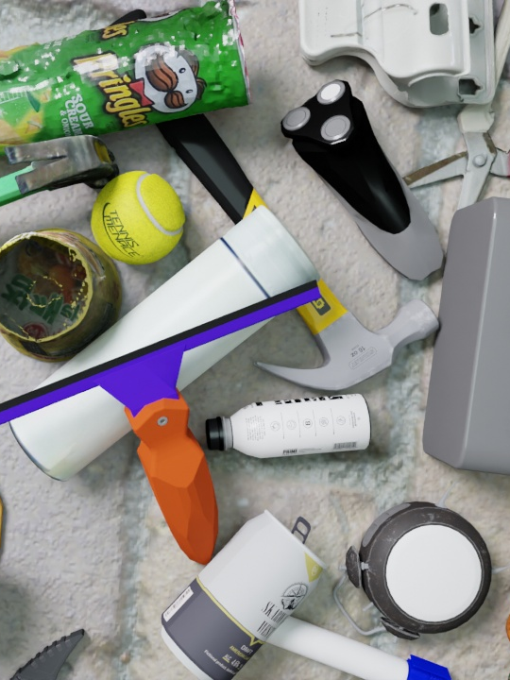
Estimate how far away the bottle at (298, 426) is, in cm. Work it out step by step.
Opposite edges: (205, 435), (369, 421)
Physical span across the line of sight ≈ 11.9 cm
Apparent span = √((369 - 205)² + (435 - 421)²) = 165 px
Focal length ≈ 870 px
Depth = focal length × physical span / apparent span = 870 × 11.9 / 165 = 62.7 cm
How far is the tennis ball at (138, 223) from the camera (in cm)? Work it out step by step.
Opposite edges: (90, 217), (185, 217)
Physical span across the line of sight ≈ 6.7 cm
Apparent span = 185 - 90 = 95 px
Depth = focal length × physical span / apparent span = 870 × 6.7 / 95 = 61.4 cm
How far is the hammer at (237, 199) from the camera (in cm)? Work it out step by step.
Opposite edges: (157, 126), (412, 343)
Physical span across the line of sight ≈ 24.6 cm
Apparent span = √((412 - 157)² + (343 - 126)²) = 335 px
Depth = focal length × physical span / apparent span = 870 × 24.6 / 335 = 63.9 cm
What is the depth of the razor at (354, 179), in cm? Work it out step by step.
Opposite edges: (308, 99), (434, 272)
Physical span across the line of sight ≈ 15.6 cm
Apparent span = √((434 - 308)² + (272 - 99)²) = 214 px
Depth = focal length × physical span / apparent span = 870 × 15.6 / 214 = 63.4 cm
